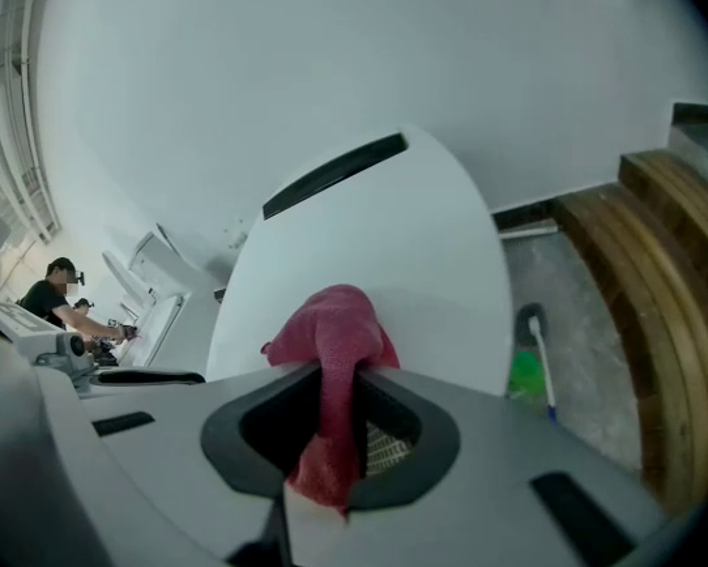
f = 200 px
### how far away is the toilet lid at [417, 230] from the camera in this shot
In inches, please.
7.3 in.

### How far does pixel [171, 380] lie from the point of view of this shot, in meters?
0.118 m.

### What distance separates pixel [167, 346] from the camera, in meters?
0.611 m.

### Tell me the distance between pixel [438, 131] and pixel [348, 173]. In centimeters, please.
37.5 cm.

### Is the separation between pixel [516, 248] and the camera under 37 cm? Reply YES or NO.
NO.

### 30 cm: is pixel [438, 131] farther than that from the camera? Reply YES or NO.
YES.

